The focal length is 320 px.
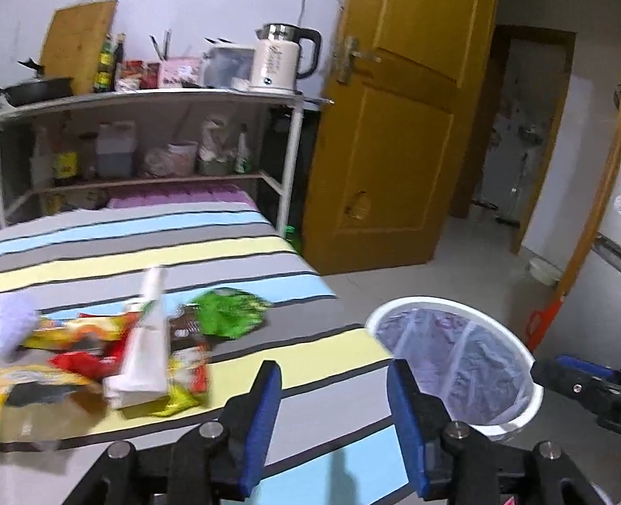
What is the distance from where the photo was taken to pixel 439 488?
0.179ft

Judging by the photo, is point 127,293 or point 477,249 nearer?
point 127,293

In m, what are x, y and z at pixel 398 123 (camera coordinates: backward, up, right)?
(-1.200, 0.536, 0.347)

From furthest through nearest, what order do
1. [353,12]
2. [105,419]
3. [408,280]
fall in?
[408,280] → [353,12] → [105,419]

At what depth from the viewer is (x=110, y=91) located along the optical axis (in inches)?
37.01

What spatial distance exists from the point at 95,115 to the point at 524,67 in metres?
3.435

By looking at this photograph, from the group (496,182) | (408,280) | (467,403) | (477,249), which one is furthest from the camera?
(496,182)

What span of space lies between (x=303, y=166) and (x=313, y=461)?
1163 mm

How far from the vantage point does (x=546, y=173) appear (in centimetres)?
190.3

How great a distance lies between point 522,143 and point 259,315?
149.64 inches

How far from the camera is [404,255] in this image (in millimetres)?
1582

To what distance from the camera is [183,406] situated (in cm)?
18.2

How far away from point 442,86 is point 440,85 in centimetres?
1.7

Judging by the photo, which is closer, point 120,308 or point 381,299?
point 120,308

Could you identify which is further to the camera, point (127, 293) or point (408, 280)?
point (408, 280)

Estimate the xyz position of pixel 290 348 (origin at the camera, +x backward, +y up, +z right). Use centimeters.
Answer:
(-26.1, -8.0, -1.7)

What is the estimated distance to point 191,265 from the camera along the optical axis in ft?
1.166

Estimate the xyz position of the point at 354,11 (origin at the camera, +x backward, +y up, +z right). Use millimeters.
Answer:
(-893, 865, 134)

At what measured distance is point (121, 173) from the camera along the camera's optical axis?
1.048 meters

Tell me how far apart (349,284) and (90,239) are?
1124 mm

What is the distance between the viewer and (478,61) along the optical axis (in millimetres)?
1201

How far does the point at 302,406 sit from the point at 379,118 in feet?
3.850

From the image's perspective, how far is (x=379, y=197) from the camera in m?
1.343
